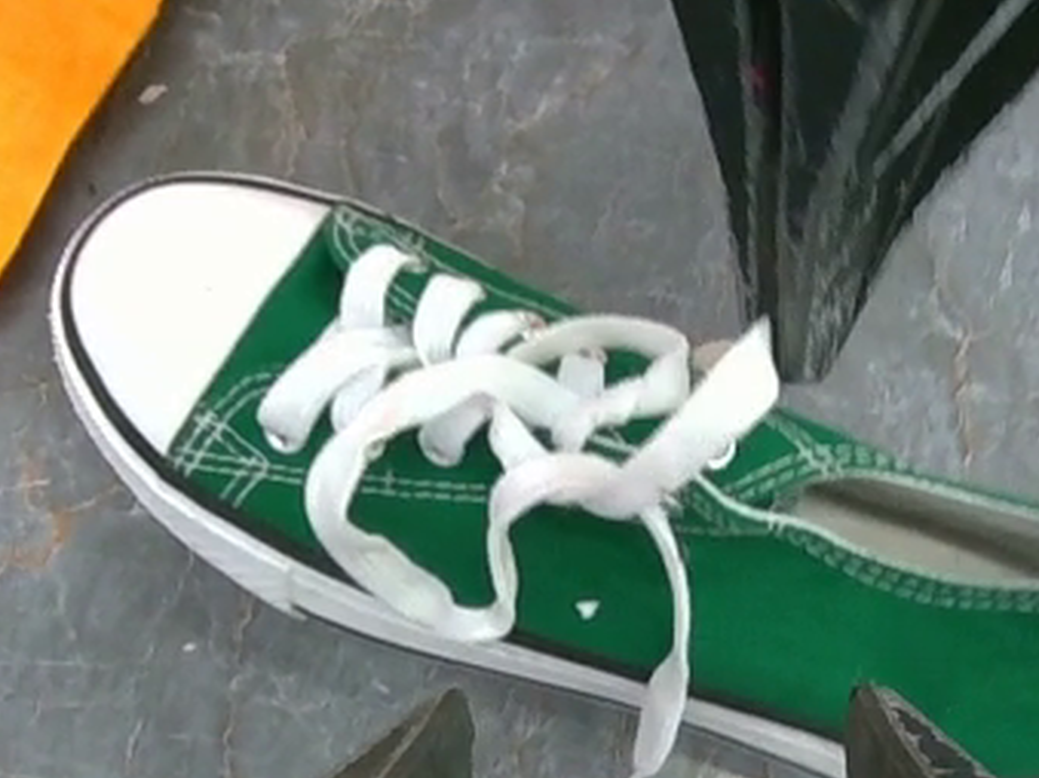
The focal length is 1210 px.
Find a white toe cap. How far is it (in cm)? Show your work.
Pixel: (179, 258)
Edges: (98, 379), (233, 182)
Span in pixels = √((233 - 98)² + (379 - 182)²) = 239 px
Physical span ≈ 5.5 cm
Depth = focal length × physical span / span in pixels = 1210 × 5.5 / 239 = 27.8 cm
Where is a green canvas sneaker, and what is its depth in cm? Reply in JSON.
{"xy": [458, 467], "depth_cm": 24.3}
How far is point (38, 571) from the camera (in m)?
0.278
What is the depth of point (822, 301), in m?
0.191
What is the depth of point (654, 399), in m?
0.231
